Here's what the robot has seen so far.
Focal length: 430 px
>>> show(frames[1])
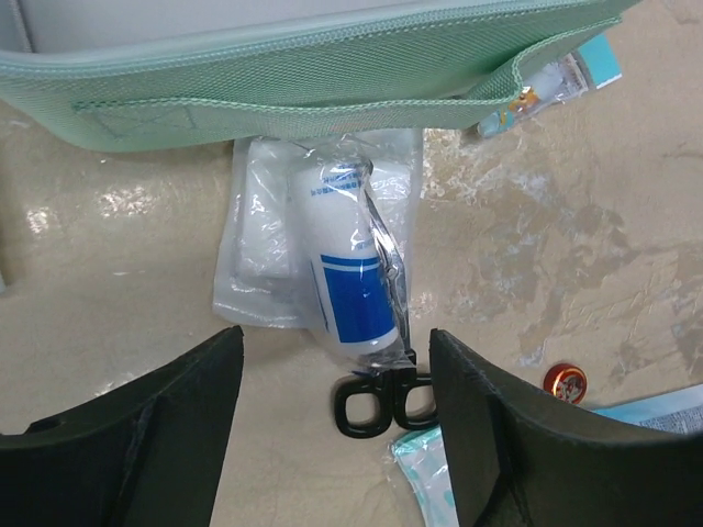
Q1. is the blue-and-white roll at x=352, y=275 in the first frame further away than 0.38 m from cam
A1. No.

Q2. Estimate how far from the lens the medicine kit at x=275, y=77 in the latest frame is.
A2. 0.126 m.

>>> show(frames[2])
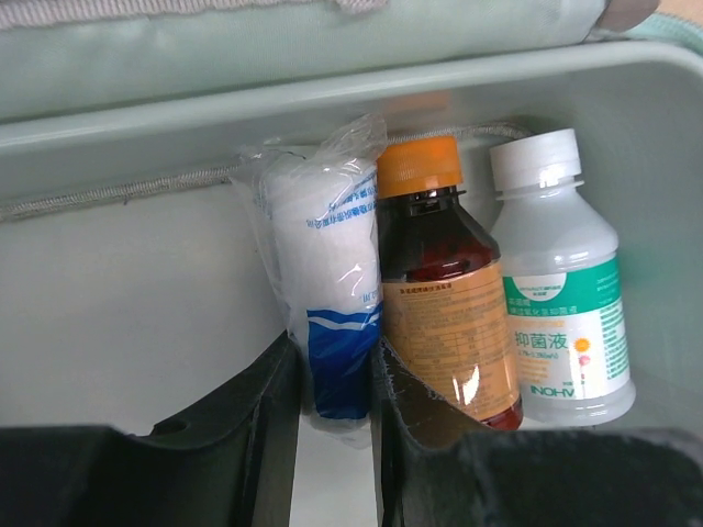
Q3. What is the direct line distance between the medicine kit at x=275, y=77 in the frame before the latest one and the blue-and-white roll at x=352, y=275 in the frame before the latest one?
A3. 0.083 m.

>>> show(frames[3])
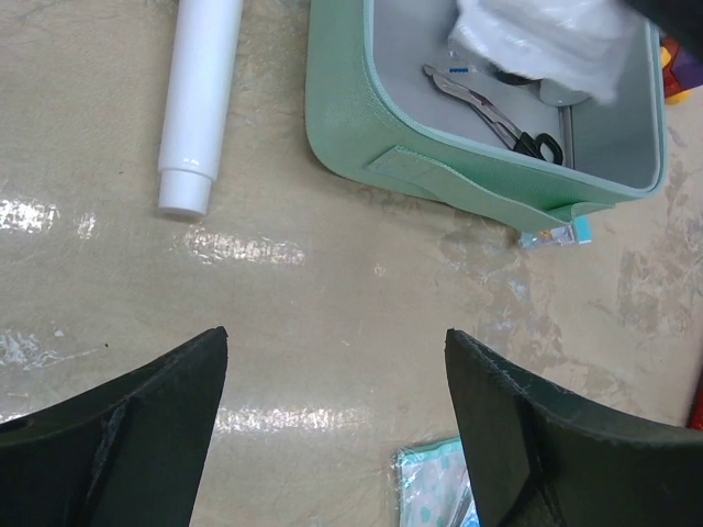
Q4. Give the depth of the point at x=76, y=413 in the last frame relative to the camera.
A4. 0.078 m.

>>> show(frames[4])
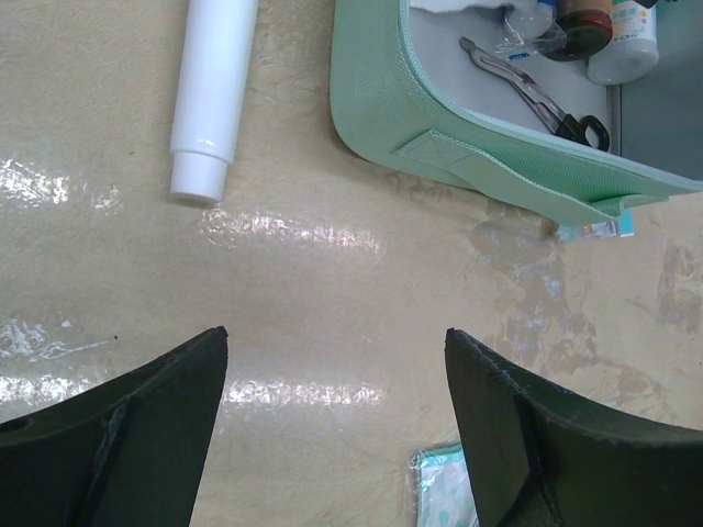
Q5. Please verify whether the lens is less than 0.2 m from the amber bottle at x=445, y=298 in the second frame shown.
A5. Yes.

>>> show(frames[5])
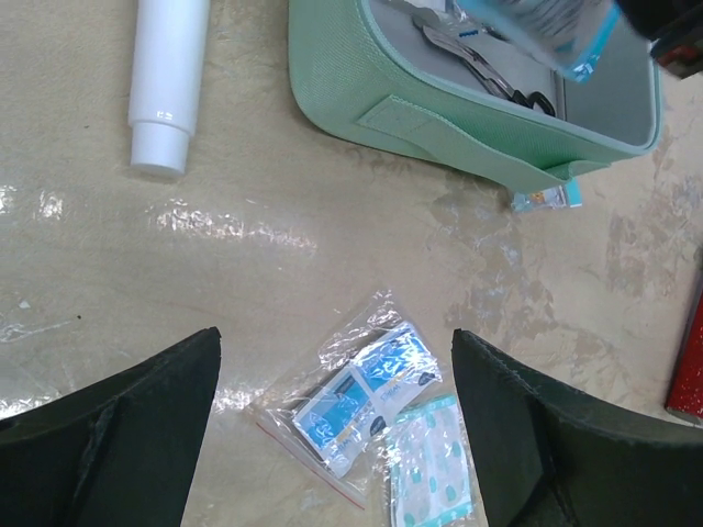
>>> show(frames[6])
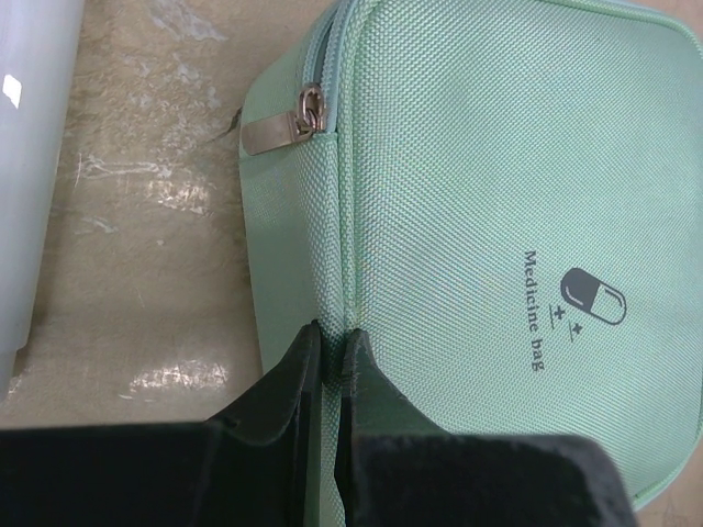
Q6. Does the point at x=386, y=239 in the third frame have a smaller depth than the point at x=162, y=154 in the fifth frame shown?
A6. No.

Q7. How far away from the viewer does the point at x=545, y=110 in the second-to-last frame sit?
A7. 0.353 m.

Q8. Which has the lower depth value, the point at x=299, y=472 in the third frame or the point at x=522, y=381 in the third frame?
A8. The point at x=522, y=381 in the third frame.

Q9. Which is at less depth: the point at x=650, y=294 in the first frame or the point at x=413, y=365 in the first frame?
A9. The point at x=413, y=365 in the first frame.

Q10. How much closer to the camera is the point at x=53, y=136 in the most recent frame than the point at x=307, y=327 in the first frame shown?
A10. 0.072 m.

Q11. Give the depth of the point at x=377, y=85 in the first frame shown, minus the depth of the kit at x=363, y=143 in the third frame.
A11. -0.086 m.

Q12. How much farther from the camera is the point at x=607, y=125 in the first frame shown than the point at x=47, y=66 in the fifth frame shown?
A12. 0.045 m.

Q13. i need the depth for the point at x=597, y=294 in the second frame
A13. 0.135 m.

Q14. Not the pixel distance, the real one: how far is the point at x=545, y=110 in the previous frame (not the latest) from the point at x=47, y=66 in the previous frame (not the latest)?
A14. 0.341 m.

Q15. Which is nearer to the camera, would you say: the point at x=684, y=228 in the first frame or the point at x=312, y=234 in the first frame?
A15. The point at x=312, y=234 in the first frame.

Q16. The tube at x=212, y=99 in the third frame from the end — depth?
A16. 0.208 m.

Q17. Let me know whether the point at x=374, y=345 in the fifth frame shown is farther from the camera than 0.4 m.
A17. No.

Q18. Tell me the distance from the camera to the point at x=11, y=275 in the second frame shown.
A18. 0.135 m.

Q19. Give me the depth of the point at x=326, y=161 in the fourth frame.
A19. 0.263 m.

